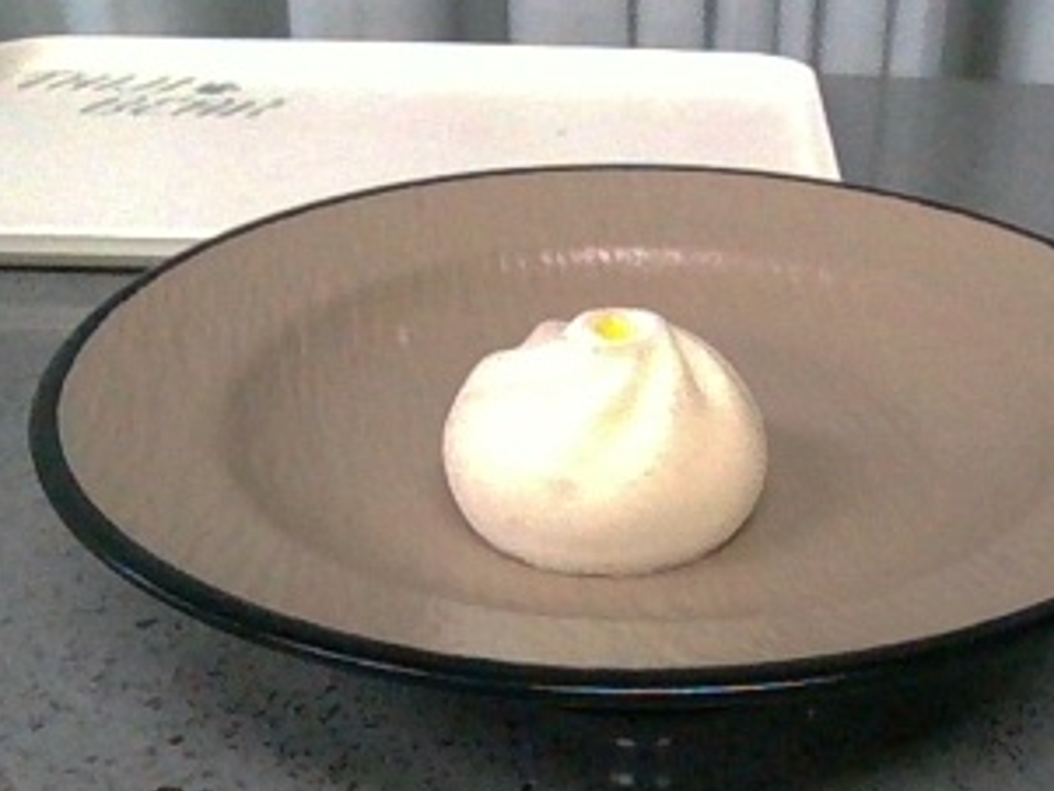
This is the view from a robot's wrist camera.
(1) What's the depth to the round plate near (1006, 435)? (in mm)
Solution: 278mm
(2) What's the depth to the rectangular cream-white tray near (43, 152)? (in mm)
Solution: 545mm
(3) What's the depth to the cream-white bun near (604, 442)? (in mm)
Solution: 231mm
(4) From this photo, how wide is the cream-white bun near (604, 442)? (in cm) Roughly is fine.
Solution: 6cm
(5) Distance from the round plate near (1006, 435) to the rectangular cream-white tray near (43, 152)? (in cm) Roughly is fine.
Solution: 43cm
